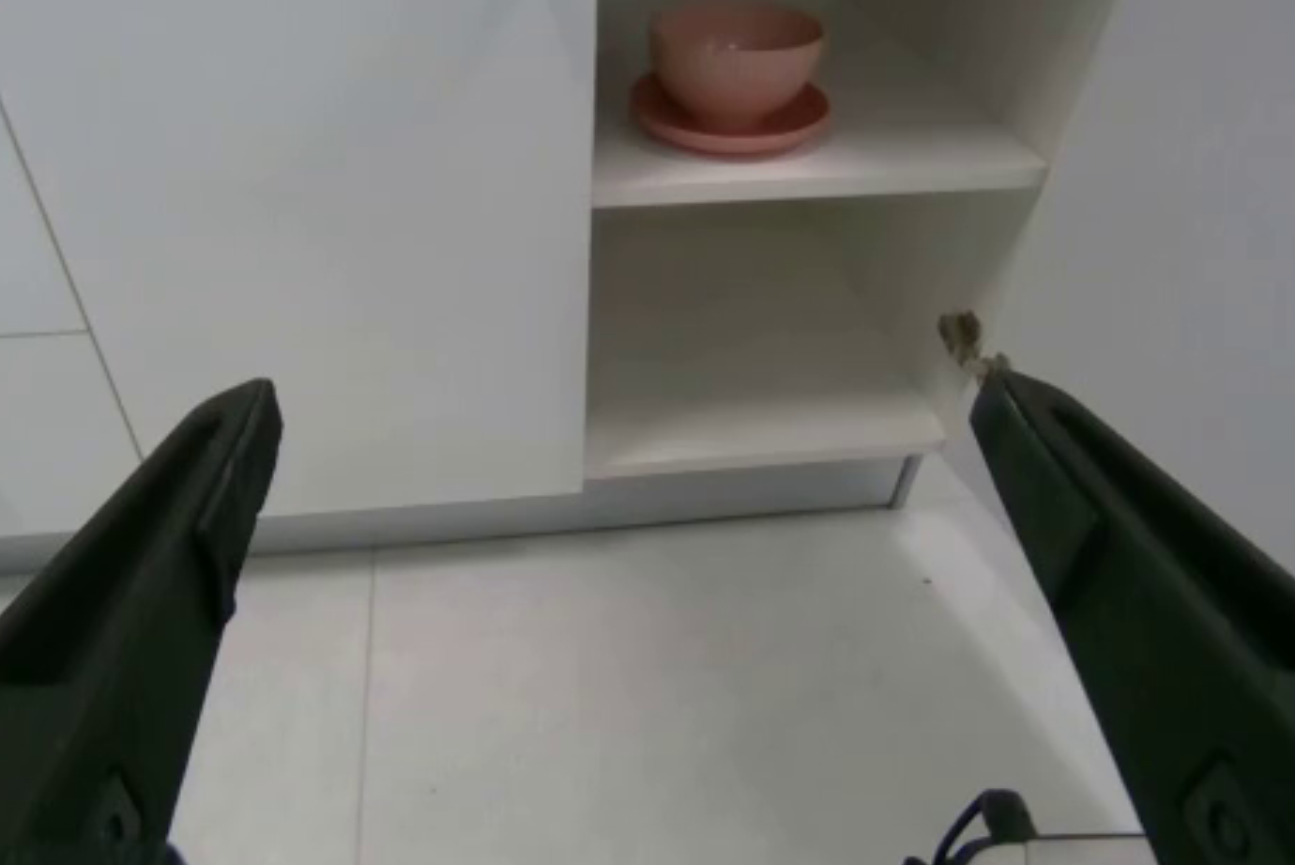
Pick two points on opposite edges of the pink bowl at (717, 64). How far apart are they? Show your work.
Actual size ≈ 12.9 cm
Edges: (654, 64), (815, 64)
Apparent size = 815 − 654 = 161 px
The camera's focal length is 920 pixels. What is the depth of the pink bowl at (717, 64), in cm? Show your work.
Distance = focal length × actual size / apparent size = 920 × 12.9 / 161 = 73.7 cm
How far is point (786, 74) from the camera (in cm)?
73.3
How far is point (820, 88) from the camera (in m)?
0.841
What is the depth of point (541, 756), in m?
0.797
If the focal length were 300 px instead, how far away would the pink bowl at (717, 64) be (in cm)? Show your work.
Distance = focal length × actual size / apparent size = 300 × 12.9 / 161 = 24.0 cm
